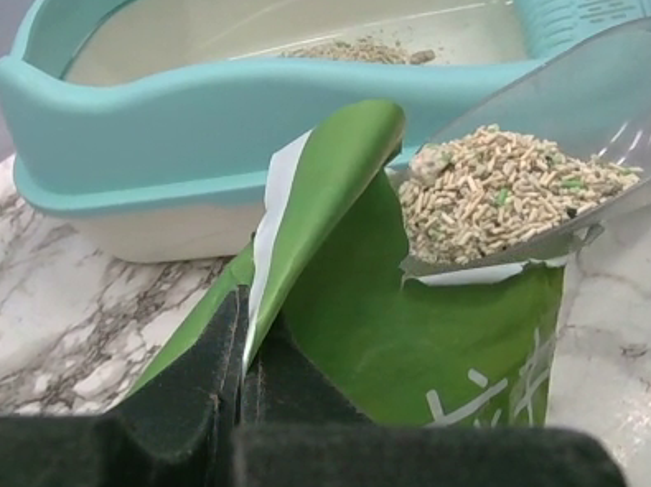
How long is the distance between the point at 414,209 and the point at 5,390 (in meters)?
0.380

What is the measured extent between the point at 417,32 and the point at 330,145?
1.765 ft

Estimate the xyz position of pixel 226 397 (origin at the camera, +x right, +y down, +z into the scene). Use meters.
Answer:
(-0.014, 0.021, 0.088)

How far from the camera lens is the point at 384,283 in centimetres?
16.8

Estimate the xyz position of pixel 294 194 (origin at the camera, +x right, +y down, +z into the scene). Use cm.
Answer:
(-0.6, -0.9, 12.6)

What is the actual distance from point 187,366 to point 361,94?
0.962 ft

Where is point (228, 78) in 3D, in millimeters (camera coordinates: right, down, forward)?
(-57, -96, 369)

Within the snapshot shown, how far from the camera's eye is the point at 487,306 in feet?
0.611

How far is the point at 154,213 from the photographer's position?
16.92 inches

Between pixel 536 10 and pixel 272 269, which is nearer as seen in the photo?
pixel 272 269

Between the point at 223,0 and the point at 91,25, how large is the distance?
135mm

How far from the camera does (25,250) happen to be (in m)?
0.558

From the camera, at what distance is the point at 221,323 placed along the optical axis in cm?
12.3

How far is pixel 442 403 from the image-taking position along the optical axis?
0.584 ft

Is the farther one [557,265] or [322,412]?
[557,265]

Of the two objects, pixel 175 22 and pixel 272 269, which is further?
pixel 175 22

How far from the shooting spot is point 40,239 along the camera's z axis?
56.4cm

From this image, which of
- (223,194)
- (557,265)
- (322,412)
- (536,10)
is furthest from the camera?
(536,10)

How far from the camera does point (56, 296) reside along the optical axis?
1.677ft

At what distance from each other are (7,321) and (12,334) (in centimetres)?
1.7

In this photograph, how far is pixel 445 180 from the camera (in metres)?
0.214

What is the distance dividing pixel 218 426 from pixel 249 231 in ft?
1.234

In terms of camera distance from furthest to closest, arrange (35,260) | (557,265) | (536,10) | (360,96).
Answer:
(35,260), (536,10), (360,96), (557,265)
